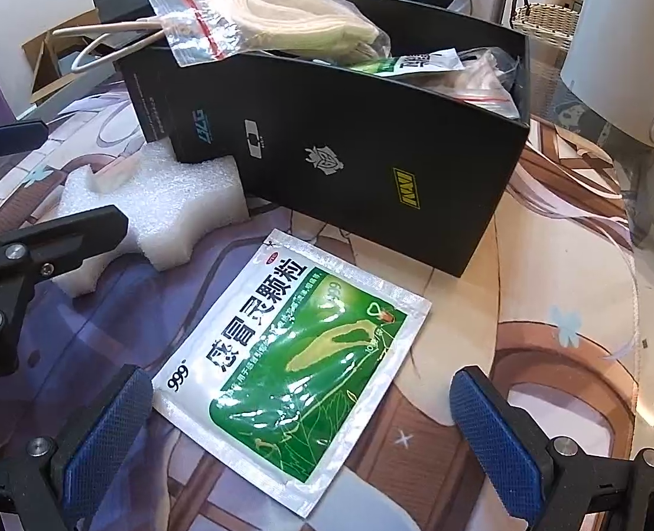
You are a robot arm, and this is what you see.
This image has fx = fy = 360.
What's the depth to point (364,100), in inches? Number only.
4.1
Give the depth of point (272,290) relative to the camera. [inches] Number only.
5.3
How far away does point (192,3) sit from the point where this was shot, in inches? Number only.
4.4
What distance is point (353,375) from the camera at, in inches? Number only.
4.6
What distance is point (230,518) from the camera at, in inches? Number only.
3.6
